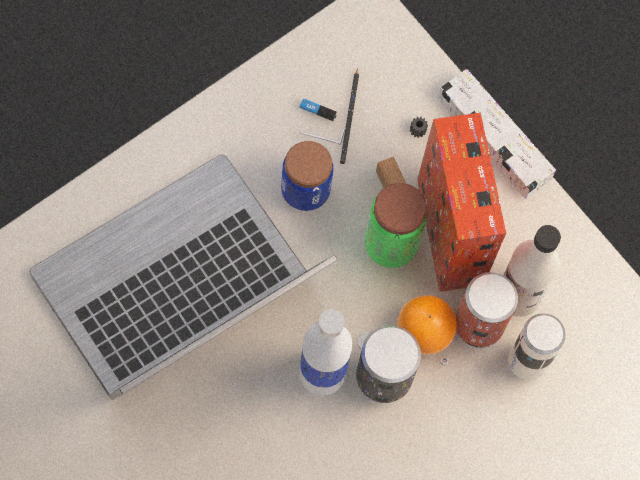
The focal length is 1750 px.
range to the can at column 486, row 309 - 2.18 metres.
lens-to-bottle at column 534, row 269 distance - 2.16 metres.
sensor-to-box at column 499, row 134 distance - 2.36 metres.
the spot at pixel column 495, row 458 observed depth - 2.25 metres.
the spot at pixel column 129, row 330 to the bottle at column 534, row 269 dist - 0.53 metres.
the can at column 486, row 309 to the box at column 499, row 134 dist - 0.29 metres.
